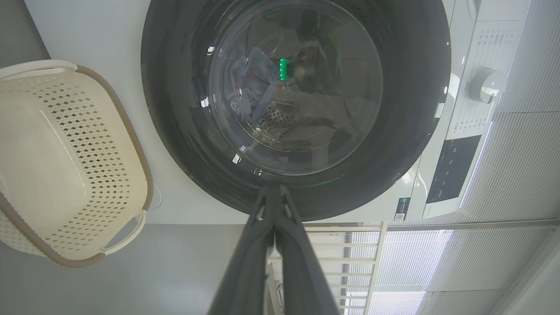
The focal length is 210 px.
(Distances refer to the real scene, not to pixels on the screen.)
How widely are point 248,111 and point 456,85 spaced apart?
0.40 metres

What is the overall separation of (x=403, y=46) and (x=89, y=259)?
0.59 meters

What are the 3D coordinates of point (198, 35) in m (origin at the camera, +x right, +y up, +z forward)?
(-0.131, 0.208, 0.323)

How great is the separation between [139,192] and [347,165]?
0.46 metres

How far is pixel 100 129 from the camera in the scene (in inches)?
16.49

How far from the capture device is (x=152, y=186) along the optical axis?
0.48 metres

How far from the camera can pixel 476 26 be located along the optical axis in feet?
1.09

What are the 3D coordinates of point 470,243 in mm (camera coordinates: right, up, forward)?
(715, -286, 788)

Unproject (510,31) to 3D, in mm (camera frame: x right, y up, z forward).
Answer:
(389, 238, 338)

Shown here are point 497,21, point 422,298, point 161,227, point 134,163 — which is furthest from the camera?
point 422,298

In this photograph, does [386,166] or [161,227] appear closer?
[386,166]

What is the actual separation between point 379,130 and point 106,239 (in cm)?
53.0

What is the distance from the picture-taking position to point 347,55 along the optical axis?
0.36 metres

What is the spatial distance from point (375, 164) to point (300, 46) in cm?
25.7

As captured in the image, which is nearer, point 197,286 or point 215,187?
point 215,187

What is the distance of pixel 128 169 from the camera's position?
18.13 inches

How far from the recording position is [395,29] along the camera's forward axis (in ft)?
0.99

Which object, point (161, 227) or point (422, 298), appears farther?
point (422, 298)

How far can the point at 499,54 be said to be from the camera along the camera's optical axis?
13.97 inches

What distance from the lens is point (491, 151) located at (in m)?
0.61

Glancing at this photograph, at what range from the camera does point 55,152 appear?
40.7 cm

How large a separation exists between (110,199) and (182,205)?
0.498 feet

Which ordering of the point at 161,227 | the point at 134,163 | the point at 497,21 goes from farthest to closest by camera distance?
1. the point at 161,227
2. the point at 134,163
3. the point at 497,21
